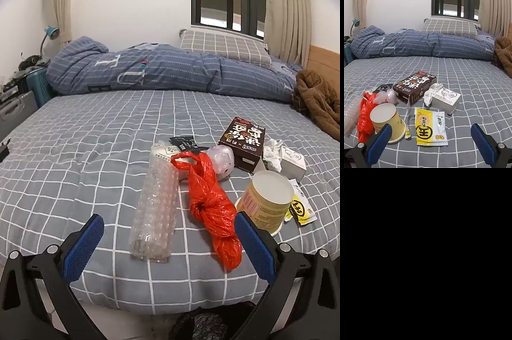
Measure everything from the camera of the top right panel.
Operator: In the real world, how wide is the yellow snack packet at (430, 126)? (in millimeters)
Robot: 77
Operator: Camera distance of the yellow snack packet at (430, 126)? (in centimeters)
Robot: 24.0
